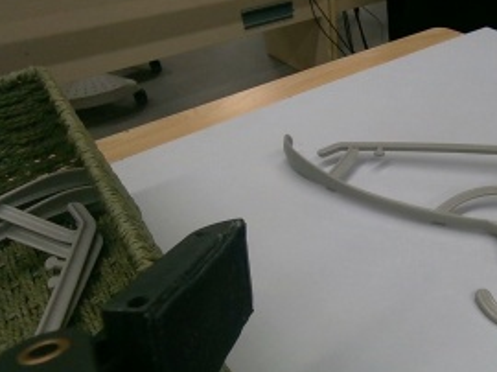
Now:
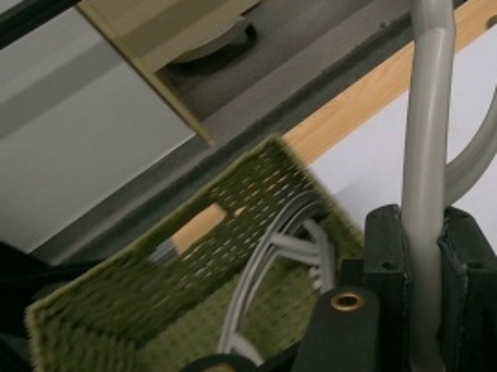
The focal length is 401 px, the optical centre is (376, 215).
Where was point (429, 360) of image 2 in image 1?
on the gripper
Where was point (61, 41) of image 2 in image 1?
out of view
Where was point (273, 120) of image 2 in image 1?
hidden
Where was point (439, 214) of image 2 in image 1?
moved
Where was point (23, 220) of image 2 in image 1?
out of view
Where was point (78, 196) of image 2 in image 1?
out of view
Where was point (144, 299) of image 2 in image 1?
out of view
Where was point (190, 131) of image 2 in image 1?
hidden
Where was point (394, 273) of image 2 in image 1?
on the gripper
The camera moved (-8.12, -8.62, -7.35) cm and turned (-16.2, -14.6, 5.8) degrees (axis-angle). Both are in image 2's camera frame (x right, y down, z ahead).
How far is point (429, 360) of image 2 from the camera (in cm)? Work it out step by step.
Same point in image 1: it moves with the camera, so can't triangulate
Depth ≈ 9.4 cm
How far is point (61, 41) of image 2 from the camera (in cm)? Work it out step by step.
Same point in image 1: out of view, so can't triangulate
Depth ≈ 106.3 cm
